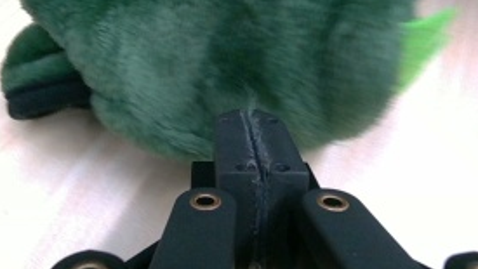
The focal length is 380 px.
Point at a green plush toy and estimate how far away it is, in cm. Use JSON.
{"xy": [211, 11], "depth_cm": 11.3}
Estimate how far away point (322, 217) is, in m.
0.067
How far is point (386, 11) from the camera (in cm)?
9.1
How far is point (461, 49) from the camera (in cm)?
19.5
